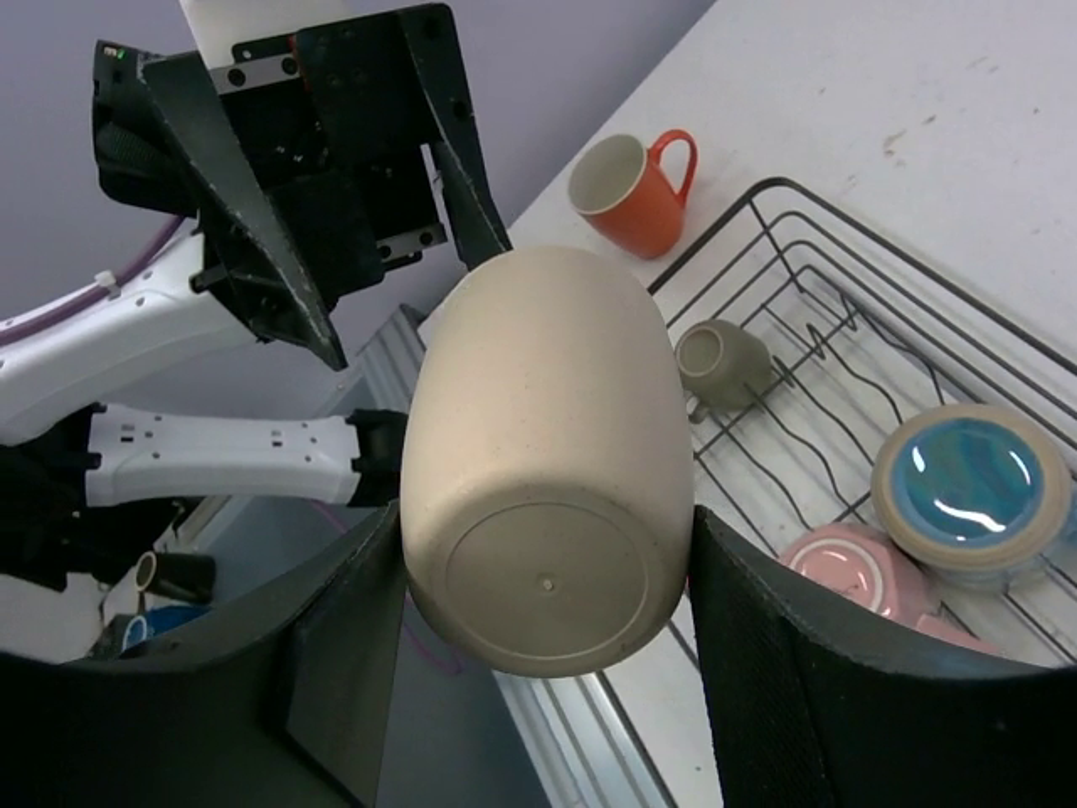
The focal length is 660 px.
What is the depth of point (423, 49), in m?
0.246
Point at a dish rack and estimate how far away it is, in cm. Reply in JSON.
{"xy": [877, 340], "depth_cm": 49.1}
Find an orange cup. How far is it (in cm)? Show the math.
Position in the image: (626, 219)
Opposite edges: (570, 174), (685, 199)
Apparent size = √((685 − 570)² + (199 − 174)²) = 118 px
Actual size ≈ 10.9 cm
Distance from the camera = focal length × actual size ÷ apparent size = 660 × 10.9 ÷ 118 = 61.0 cm
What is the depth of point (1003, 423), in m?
0.310
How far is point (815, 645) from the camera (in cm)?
7.1
